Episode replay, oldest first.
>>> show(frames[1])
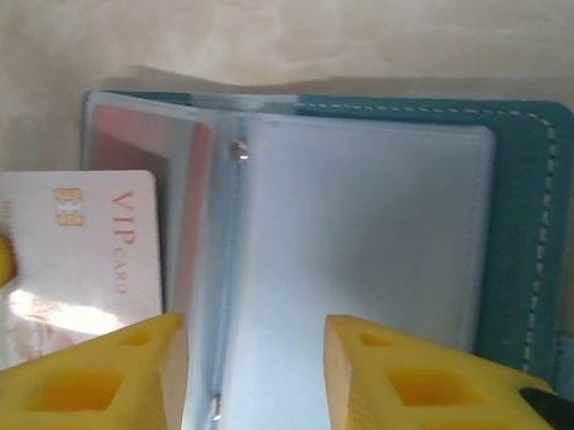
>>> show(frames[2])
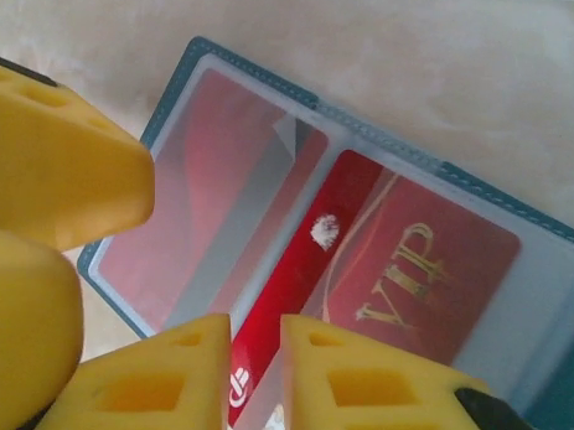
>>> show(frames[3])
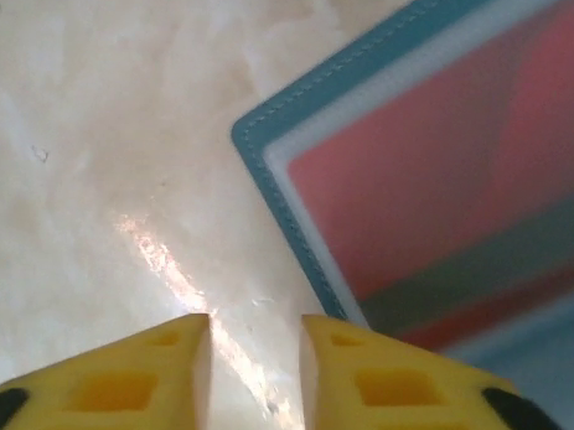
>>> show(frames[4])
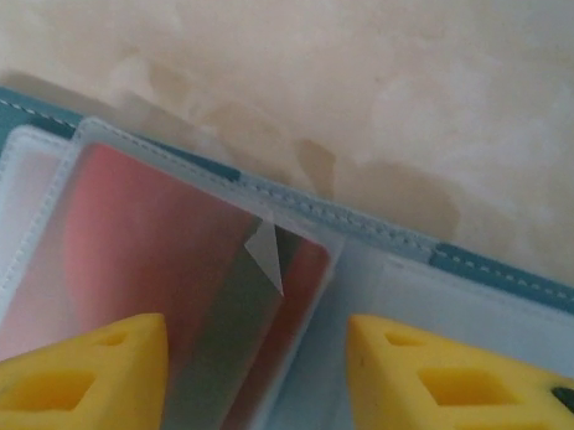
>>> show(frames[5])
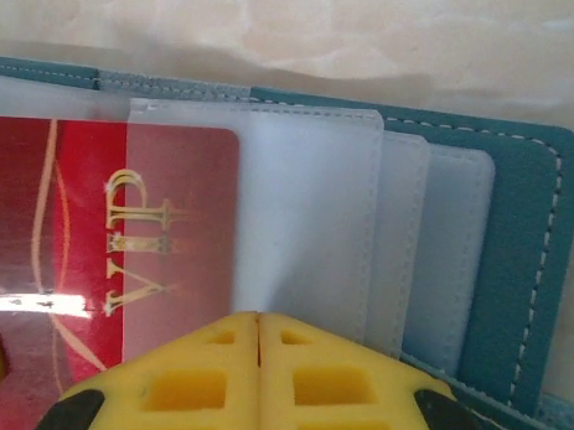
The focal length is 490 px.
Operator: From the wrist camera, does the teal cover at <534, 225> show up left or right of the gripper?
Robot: Should be right.
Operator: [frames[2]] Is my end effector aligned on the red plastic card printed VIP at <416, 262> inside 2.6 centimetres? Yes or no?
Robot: no
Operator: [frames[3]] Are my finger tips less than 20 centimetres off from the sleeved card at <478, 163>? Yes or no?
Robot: yes
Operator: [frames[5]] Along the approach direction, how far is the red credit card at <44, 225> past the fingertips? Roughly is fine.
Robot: Approximately 1 centimetre.
